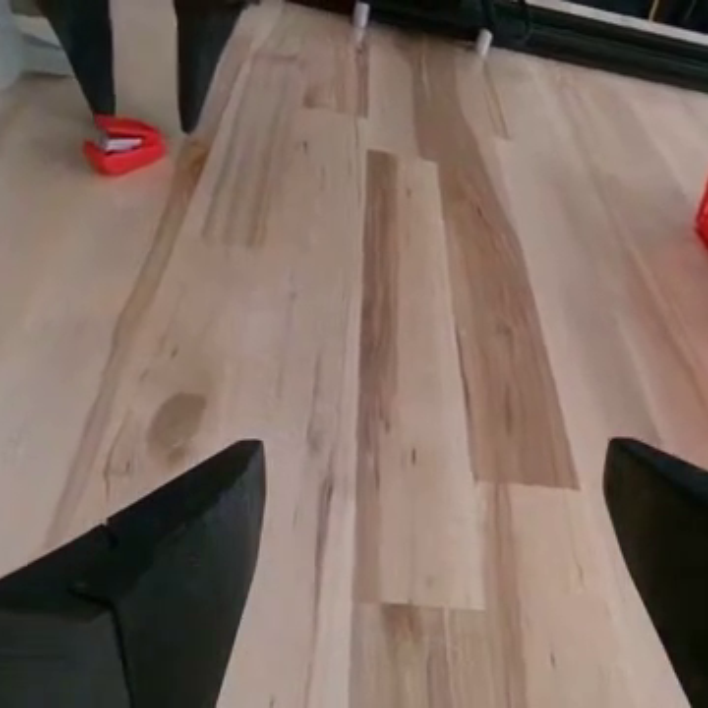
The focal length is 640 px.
**need width of the red stapler
Answer in centimeters. Format: JSON**
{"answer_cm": 3.8}

**What's the distance from my viewpoint to the red stapler in centimeters? Format: JSON**
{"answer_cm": 31.9}

